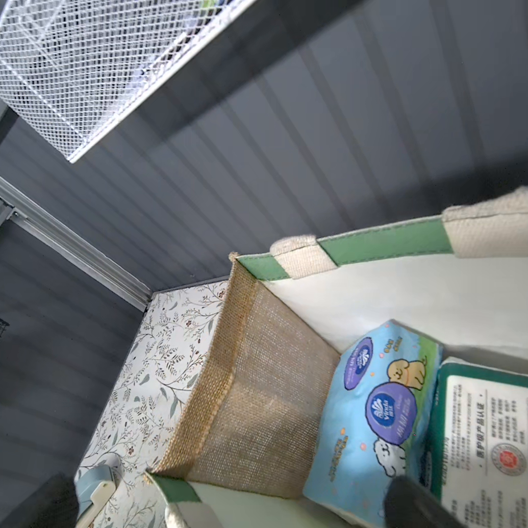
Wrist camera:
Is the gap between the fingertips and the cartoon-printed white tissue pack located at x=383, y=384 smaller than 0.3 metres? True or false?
True
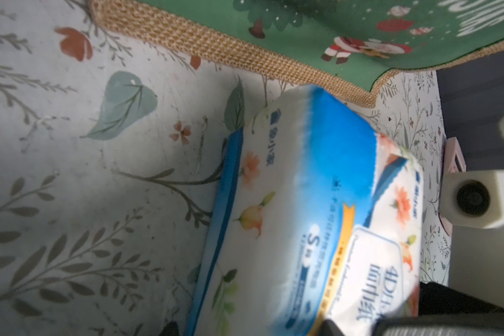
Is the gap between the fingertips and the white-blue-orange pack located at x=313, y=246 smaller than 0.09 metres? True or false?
True
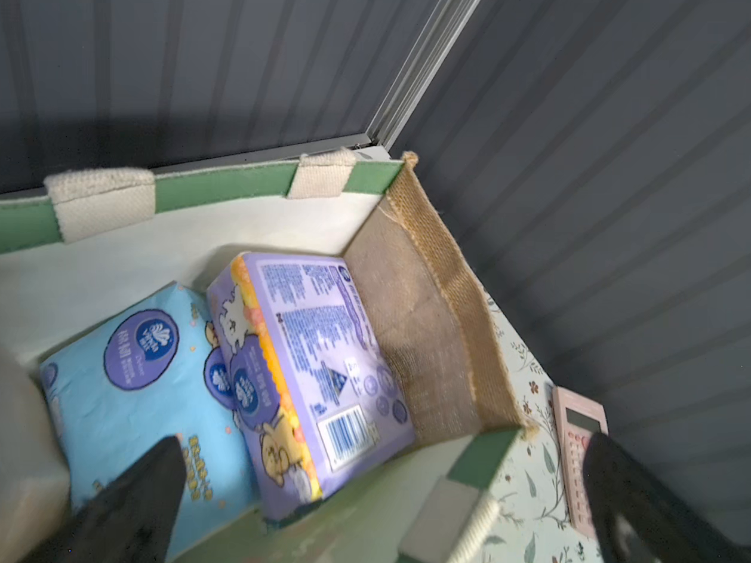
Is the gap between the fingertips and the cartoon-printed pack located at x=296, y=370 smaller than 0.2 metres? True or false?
True
